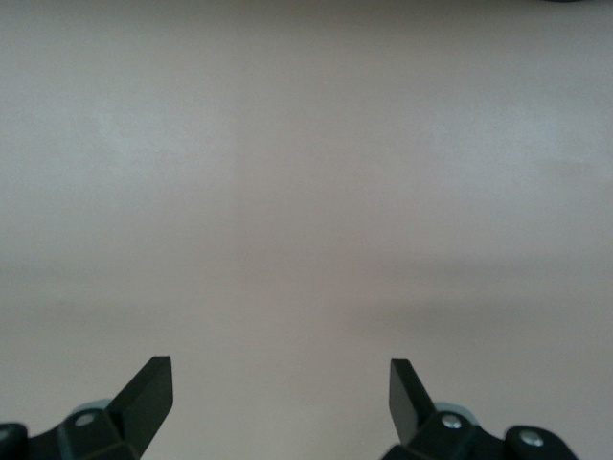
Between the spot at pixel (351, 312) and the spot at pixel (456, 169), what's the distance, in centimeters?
~27.1 cm
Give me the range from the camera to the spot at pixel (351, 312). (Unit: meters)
Close to 0.582 m.
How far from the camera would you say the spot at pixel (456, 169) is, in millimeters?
Looks like 556 mm.
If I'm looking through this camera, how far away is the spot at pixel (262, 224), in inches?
Its depth is about 22.0 in.
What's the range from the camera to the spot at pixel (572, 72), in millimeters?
It's about 541 mm away.
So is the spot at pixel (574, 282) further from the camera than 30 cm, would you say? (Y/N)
Y
